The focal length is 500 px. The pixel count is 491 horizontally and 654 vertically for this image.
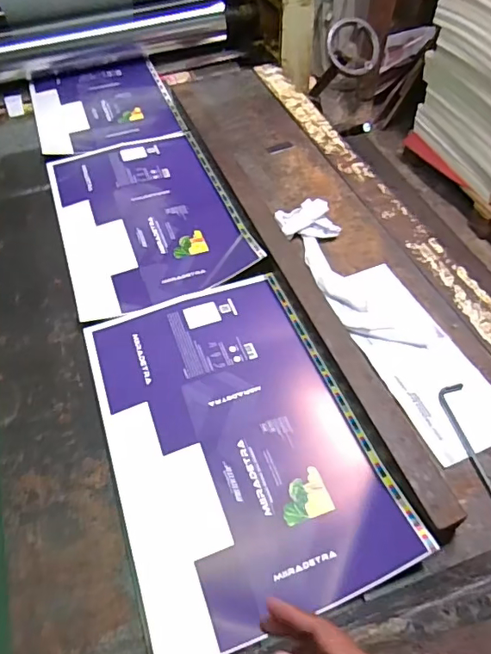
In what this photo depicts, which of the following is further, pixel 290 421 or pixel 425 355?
pixel 425 355

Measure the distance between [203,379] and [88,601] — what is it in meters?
0.272

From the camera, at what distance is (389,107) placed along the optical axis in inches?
94.22

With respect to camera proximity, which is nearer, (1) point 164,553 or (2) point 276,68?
(1) point 164,553

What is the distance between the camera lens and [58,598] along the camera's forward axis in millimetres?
503

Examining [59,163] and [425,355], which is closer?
[425,355]

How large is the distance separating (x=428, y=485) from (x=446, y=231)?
6.048ft

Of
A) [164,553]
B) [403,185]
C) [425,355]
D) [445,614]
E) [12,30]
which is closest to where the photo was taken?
[445,614]

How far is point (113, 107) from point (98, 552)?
931 mm

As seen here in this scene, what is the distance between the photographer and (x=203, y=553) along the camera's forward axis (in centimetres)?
51.9

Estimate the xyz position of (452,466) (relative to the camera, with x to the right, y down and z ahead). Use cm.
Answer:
(23.7, 16.0, 56.9)

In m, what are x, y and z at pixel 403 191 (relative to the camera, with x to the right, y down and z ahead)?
(0.722, -0.619, 2.277)

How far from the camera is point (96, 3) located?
1.143m

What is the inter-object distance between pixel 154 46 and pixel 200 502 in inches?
43.39

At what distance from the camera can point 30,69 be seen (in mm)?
1153

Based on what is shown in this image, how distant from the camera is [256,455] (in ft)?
1.893

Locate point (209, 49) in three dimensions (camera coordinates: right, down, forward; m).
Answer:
(-0.090, -0.701, 1.257)

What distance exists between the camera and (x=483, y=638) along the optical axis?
450mm

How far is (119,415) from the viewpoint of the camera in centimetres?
62.4

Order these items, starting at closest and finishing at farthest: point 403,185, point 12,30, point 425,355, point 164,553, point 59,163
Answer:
point 164,553 < point 425,355 < point 59,163 < point 12,30 < point 403,185

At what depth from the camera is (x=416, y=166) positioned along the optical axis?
90.00 inches

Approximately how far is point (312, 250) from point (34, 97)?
2.578 ft

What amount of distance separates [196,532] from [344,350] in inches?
10.88
